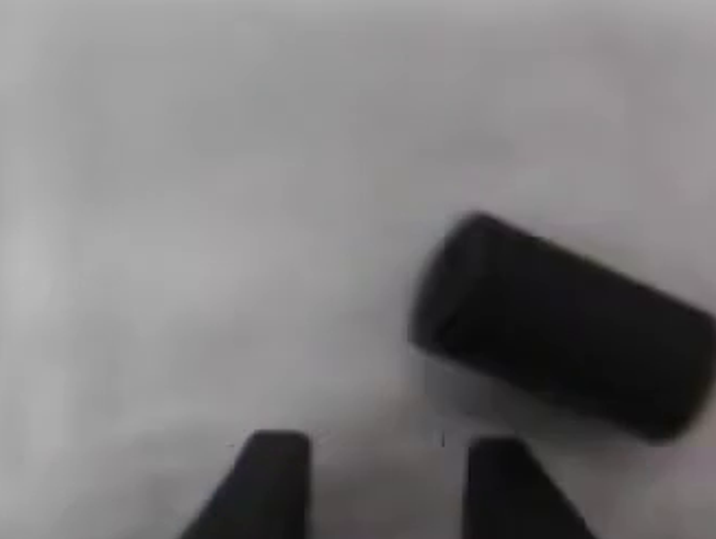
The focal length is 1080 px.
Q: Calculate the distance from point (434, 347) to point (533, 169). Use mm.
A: 30 millimeters
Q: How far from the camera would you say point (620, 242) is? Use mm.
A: 143 millimeters
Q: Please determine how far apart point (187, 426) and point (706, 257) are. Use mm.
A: 72 millimeters
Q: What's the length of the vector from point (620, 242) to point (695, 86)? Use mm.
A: 24 millimeters
